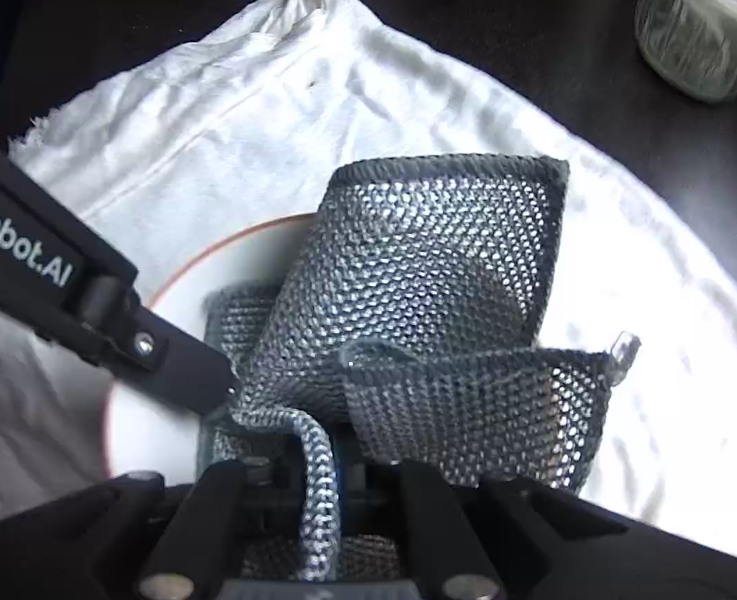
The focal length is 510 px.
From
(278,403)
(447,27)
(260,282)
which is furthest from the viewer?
(447,27)

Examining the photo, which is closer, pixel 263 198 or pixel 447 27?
pixel 263 198

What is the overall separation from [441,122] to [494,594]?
0.23 metres

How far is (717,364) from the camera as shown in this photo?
0.19 meters

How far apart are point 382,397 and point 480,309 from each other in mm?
31

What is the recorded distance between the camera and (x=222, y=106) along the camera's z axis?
24.4 cm

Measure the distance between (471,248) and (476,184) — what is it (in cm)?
1.5

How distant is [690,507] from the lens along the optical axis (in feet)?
0.54

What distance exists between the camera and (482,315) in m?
0.12

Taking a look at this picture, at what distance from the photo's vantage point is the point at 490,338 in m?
0.12

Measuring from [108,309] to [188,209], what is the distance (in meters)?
0.15

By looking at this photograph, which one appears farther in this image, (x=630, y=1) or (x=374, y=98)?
(x=630, y=1)

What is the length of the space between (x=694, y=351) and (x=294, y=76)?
0.793 feet

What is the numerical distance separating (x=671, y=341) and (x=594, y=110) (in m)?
0.14

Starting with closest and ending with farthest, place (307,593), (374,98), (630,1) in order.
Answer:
(307,593) → (374,98) → (630,1)

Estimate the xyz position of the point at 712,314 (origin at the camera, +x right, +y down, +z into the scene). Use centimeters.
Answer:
(16.0, 0.6, 20.2)

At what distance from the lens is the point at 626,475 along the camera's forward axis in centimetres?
17.3

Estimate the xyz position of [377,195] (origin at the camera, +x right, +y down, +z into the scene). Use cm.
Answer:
(0.2, -2.5, 12.4)

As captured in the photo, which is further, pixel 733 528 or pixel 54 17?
pixel 54 17

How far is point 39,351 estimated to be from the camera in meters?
0.19

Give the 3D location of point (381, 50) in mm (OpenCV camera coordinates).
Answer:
(10, -142, 272)

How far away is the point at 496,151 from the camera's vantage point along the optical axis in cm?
24.1

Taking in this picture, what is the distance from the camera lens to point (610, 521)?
0.07 metres
